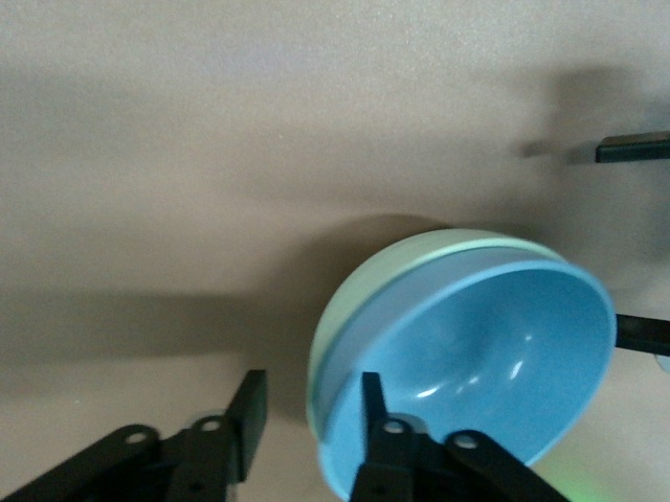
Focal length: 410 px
- The blue bowl at (489, 340) is on the left or the right of the end effector? Answer in JSON.
- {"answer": "right"}
- Using the camera on my hand, how far up or down is the blue bowl at (489, 340) from where I point in millimeters? No need to be exact. Answer in JSON. Use signs: + is down.
- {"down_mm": -13}
